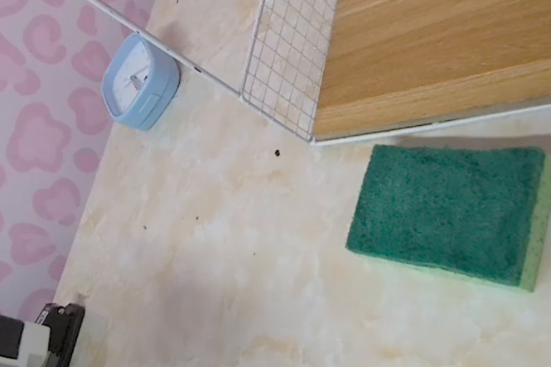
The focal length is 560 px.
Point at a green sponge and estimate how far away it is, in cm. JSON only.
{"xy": [452, 211], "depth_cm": 31.6}
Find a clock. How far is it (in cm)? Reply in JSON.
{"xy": [143, 73], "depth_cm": 63.4}
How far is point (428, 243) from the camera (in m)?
0.321
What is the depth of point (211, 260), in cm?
49.1
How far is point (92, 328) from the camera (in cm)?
59.9
